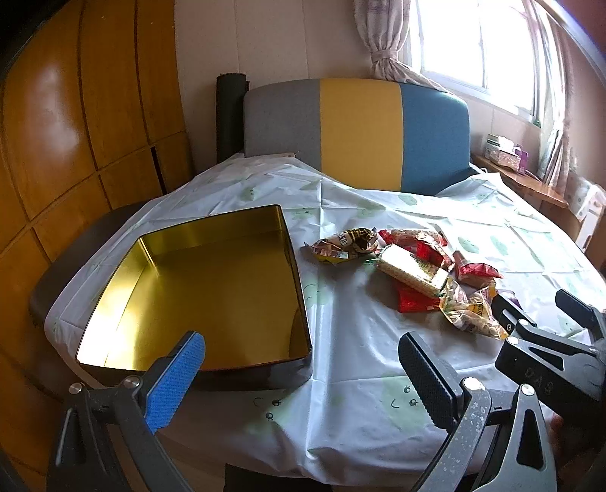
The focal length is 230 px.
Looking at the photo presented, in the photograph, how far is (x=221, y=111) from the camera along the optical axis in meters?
0.992

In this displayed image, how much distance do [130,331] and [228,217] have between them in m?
0.242

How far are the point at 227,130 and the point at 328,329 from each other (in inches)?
46.34

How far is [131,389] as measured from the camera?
57 millimetres

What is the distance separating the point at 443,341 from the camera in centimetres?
21.5

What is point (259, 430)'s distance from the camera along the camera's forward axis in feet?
0.539

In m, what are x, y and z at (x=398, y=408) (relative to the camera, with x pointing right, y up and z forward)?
(0.088, -0.129, 0.167)

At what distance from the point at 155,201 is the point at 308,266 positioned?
60.2 centimetres

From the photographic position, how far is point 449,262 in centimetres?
29.5

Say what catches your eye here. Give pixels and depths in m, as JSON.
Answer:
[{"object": "cracker pack", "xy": [411, 269], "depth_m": 0.260}, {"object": "open gold-lined tin", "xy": [159, 341], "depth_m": 0.243}, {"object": "brown wrapper", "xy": [347, 242], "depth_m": 0.314}]

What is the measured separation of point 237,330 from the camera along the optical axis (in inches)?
10.04

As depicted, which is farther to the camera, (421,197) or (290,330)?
(421,197)

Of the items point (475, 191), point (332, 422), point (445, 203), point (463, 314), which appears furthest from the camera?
point (475, 191)

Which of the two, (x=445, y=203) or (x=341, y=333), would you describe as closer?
(x=341, y=333)

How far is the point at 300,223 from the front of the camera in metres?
0.416

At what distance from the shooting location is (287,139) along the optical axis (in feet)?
3.149

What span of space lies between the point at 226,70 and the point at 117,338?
56.78 inches

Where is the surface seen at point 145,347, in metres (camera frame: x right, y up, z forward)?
(-0.197, -0.106, 0.234)
